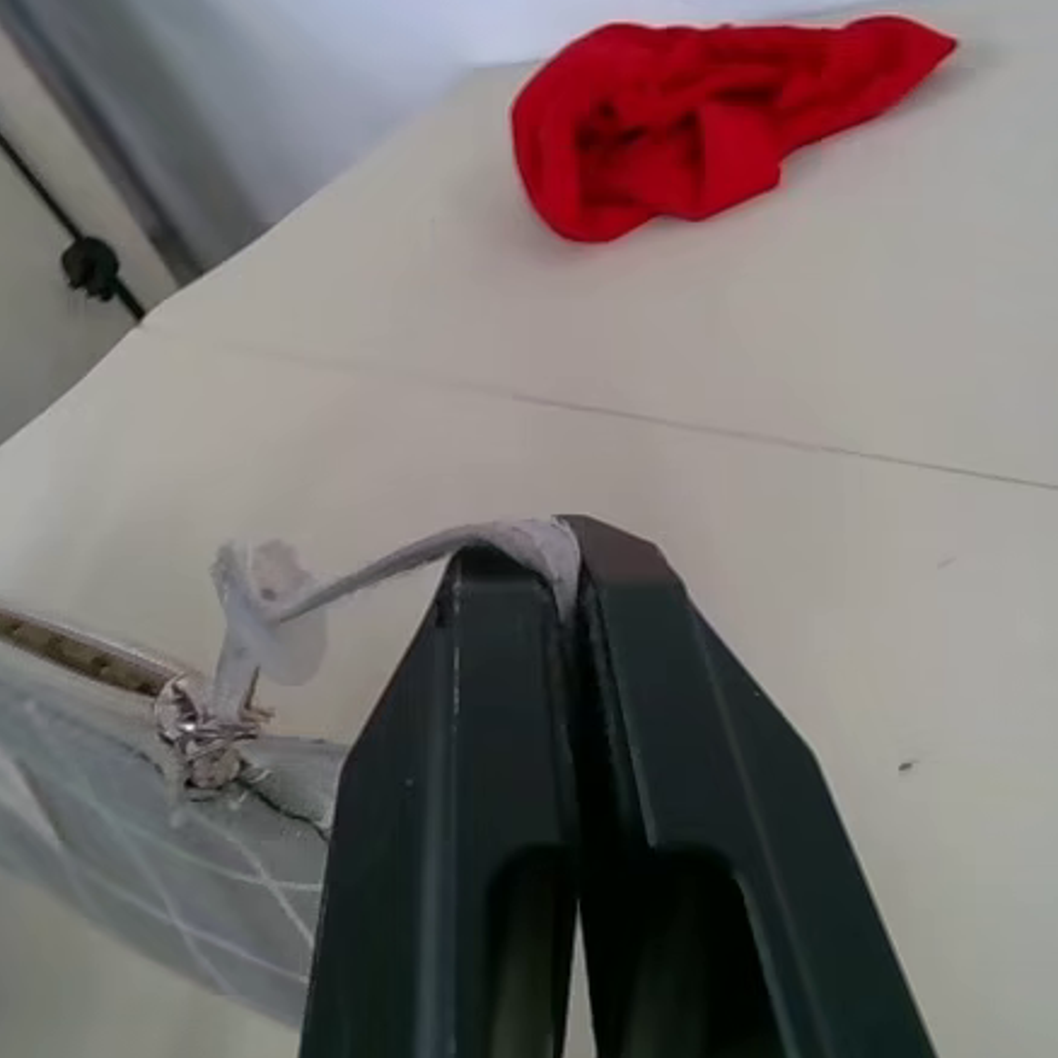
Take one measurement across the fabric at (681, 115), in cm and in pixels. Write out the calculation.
Actual size ≈ 24.1 cm
Edges: (515, 153), (946, 56)
Size in the image = √((946 − 515)² + (153 − 56)²) = 442 px
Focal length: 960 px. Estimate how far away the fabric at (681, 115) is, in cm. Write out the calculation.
Depth = focal length × actual size / size in the image = 960 × 24.1 / 442 = 52.3 cm
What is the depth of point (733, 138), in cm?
50.8
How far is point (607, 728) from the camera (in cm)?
6.4
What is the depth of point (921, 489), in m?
0.316
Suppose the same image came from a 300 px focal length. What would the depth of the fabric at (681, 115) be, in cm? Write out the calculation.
Depth = focal length × actual size / size in the image = 300 × 24.1 / 442 = 16.4 cm
